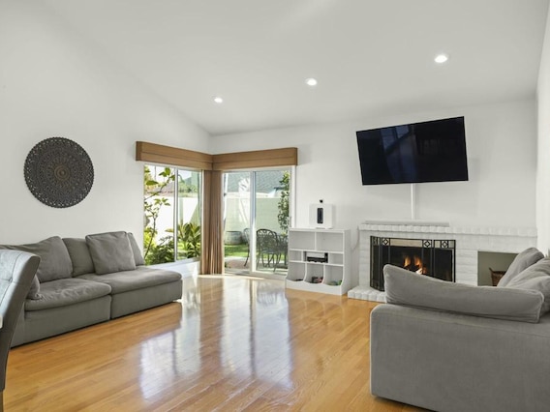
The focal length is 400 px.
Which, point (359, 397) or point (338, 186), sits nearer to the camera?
point (359, 397)

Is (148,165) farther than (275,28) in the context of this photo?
Yes

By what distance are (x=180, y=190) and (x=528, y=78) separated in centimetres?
518

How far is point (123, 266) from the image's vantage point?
5.07 m

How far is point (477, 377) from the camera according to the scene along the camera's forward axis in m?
2.19

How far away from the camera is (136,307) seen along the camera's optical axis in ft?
15.1

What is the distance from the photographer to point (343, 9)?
155 inches

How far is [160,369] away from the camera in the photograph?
294 centimetres

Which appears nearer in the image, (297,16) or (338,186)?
(297,16)

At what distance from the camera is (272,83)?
5498mm

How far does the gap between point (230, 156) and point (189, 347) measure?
14.1 feet

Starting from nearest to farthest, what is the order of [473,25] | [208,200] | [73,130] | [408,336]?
[408,336]
[473,25]
[73,130]
[208,200]

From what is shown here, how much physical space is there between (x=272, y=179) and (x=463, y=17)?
390 centimetres

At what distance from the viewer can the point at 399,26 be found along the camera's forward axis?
13.3ft

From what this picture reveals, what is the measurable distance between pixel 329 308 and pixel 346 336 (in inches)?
43.5

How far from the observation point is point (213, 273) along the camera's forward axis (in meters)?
7.24

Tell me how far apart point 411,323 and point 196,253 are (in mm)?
5284

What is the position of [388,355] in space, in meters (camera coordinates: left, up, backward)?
(-0.69, -0.91, -2.45)

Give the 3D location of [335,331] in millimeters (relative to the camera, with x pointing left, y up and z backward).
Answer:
(-599, -1247, -3986)

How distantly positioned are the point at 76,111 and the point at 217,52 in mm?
1961

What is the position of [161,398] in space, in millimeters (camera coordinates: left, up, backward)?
(717, -1216, -2491)

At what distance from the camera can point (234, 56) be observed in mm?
4995

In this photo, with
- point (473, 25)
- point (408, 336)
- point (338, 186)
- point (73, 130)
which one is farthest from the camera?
point (338, 186)
